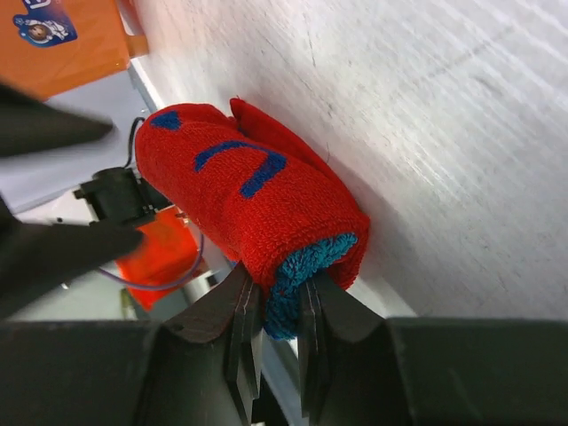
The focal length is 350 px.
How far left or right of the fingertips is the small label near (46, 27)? 20.9 cm to the left
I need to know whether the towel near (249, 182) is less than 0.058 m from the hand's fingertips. Yes
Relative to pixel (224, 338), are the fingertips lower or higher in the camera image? Higher
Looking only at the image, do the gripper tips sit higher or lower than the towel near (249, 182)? Lower
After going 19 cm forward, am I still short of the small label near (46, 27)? Yes
